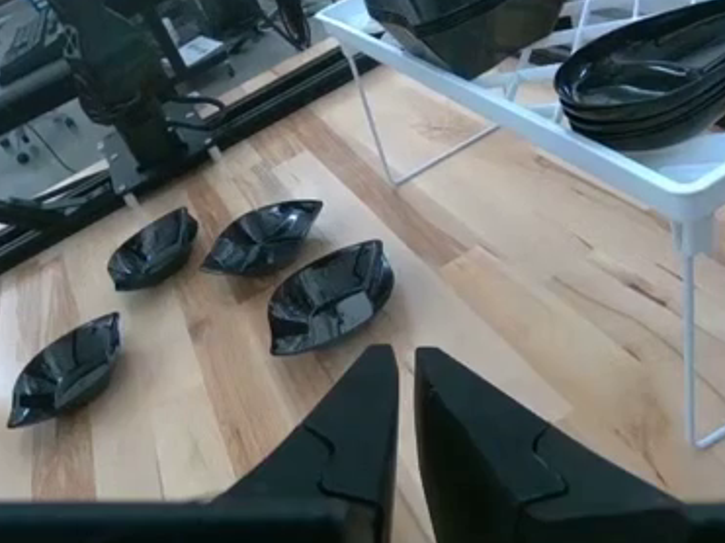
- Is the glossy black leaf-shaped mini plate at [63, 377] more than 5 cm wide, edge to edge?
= yes
